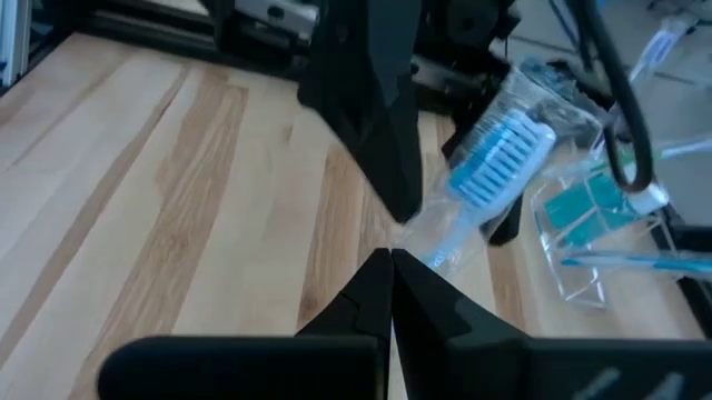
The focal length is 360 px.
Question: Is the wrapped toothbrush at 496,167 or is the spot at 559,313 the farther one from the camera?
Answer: spot at 559,313

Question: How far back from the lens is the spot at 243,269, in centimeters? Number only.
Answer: 29.9

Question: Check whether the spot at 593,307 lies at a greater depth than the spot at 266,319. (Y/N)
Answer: Y

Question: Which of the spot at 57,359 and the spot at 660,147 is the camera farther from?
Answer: spot at 660,147

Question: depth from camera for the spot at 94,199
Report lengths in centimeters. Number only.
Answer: 30.7

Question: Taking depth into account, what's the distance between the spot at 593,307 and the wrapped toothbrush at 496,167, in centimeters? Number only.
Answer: 30.6

